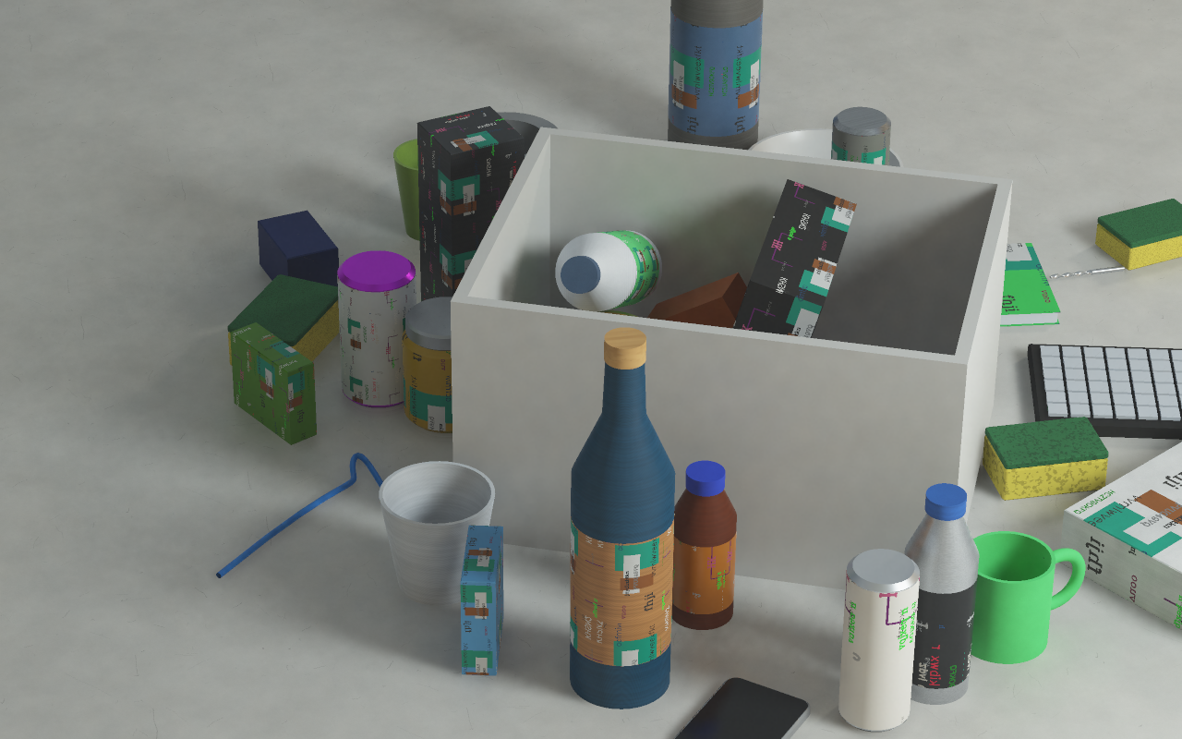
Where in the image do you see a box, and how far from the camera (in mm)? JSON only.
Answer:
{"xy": [796, 262], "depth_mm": 2627}

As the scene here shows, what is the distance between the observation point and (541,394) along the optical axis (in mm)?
2566

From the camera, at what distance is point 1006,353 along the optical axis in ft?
9.531

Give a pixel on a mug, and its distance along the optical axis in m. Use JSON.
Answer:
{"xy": [1018, 595], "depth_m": 2.482}

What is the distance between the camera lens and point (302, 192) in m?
3.147

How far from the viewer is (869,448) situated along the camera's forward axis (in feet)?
8.281

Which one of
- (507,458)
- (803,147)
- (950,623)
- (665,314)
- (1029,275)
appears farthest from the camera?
(803,147)

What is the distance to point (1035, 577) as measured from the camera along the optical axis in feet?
8.145

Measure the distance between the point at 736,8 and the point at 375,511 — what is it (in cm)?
68.9

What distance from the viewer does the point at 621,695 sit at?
245.7cm

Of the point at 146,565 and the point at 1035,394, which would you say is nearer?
the point at 146,565

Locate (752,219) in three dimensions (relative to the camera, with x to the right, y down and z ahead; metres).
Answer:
(0.136, -0.127, 2.778)

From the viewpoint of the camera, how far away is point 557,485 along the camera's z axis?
2607 millimetres

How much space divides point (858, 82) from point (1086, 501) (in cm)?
84.9

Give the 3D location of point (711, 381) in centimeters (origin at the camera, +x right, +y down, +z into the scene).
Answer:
(9.2, 0.9, 252.4)

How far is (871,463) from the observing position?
2.531 metres

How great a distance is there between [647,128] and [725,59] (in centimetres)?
16.8

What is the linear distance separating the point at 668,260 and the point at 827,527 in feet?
1.144

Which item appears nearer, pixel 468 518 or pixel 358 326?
pixel 468 518
